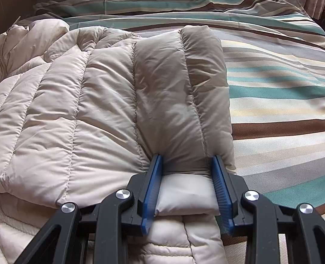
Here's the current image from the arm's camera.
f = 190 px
[INFO] straight-line distance the bed near (320,110) to the puffer coat near (64,101): 26.5 cm
[INFO] depth gap pixel (316,21) vs the bed near (320,110): 61.5 cm
[INFO] sensor-to-puffer coat near (64,101) distance: 12.6 cm
[INFO] Euclidean pixel (221,186)–pixel (176,241): 3.6 cm
[INFO] pixel (52,151) observed depth: 10.7 cm
